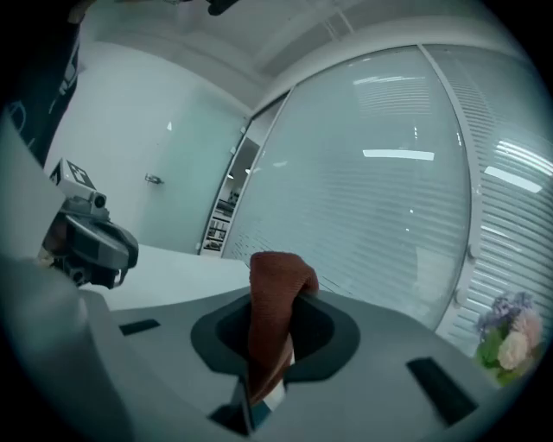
Depth to the spot at <322, 183>, please. No need to be exact. Somewhere near 47 cm.
By what amount is the spot at <236, 213> deeper than the spot at <278, 295>? No need to be exact. 87 cm, approximately.
between the spot at <268, 325> and the spot at <242, 272> which is further from camera The more distant is the spot at <242, 272>.
